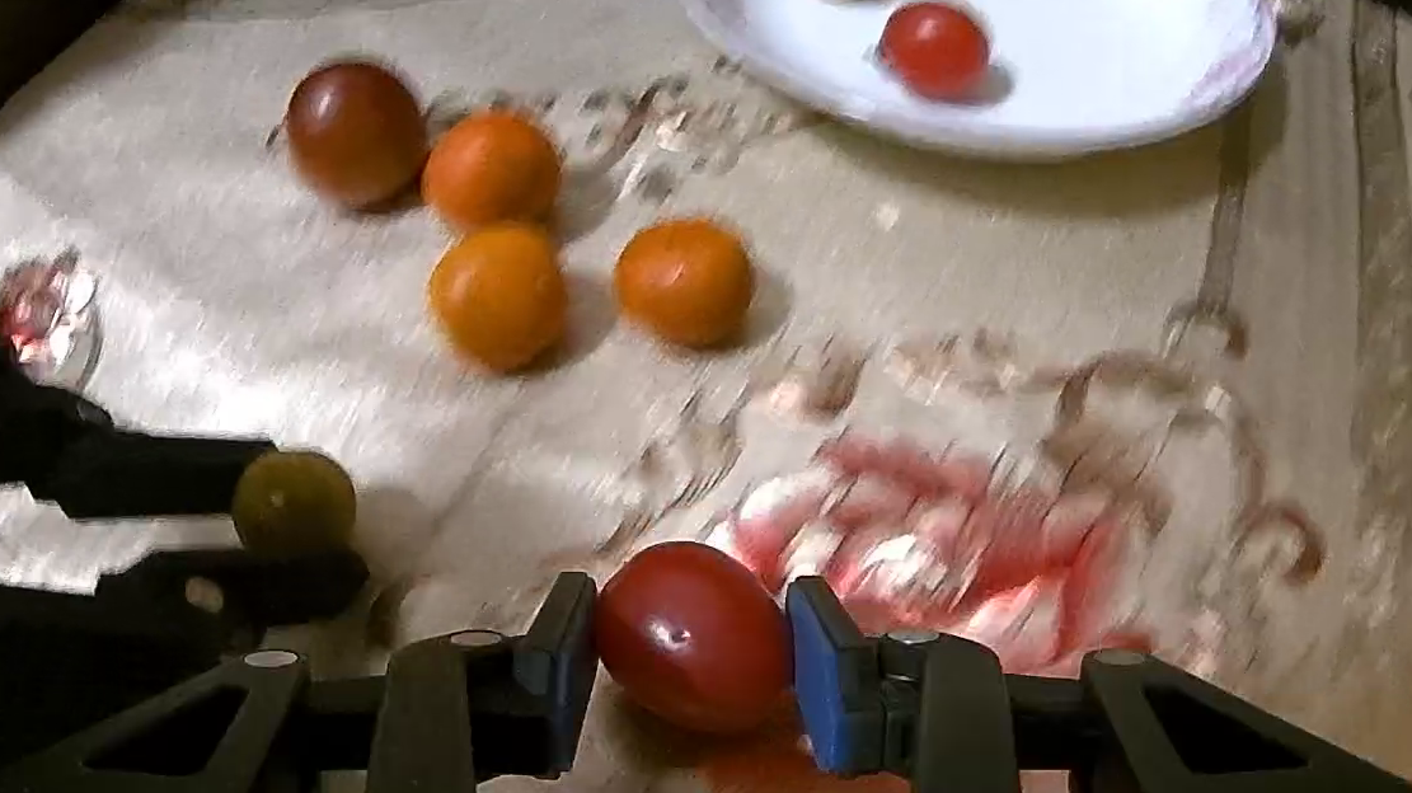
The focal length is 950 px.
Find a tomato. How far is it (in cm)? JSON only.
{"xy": [692, 652], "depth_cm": 12.7}
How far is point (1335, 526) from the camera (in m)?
0.170
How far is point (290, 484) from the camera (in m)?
0.174
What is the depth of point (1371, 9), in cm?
26.5
